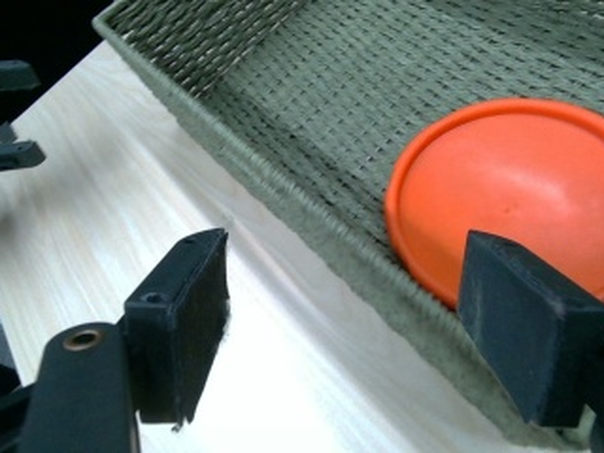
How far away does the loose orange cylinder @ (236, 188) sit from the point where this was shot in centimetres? I don't see any loose orange cylinder in this image.
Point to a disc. (525, 189)
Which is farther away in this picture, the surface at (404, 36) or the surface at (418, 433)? Looks like the surface at (404, 36).
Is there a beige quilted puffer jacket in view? Nope
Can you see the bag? Nope
